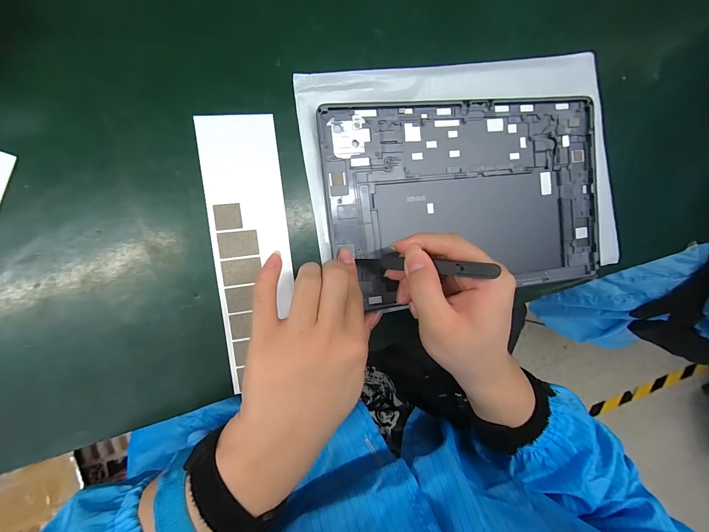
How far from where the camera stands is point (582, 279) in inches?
11.42

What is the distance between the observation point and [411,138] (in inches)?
10.11

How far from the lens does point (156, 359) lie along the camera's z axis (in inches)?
9.13

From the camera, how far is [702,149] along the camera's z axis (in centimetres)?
35.3

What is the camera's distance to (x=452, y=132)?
0.264 metres

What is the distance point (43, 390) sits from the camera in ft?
0.731

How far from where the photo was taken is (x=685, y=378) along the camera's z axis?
3.864 ft

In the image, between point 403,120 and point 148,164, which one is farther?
point 403,120

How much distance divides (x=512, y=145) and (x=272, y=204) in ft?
0.728

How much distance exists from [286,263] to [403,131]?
0.482 ft

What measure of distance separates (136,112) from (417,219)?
232mm

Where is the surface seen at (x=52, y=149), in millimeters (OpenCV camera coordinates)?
(-215, -83, 216)

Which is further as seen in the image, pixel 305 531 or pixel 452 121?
pixel 452 121

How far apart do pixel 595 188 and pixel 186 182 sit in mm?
362

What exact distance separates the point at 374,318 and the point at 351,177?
116 mm

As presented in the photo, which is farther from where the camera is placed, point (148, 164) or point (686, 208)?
point (686, 208)

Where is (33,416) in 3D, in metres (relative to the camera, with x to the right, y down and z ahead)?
(-0.235, 0.110, 0.222)

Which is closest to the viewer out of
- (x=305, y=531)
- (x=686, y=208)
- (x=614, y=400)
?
(x=305, y=531)

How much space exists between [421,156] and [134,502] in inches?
12.51

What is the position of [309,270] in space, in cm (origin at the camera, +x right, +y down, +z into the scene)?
(-3.1, 0.3, 21.2)

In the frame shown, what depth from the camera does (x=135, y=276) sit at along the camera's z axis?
0.229 metres

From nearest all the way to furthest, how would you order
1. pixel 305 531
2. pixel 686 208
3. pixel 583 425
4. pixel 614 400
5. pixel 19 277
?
pixel 305 531 → pixel 19 277 → pixel 583 425 → pixel 686 208 → pixel 614 400

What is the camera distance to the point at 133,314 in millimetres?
230
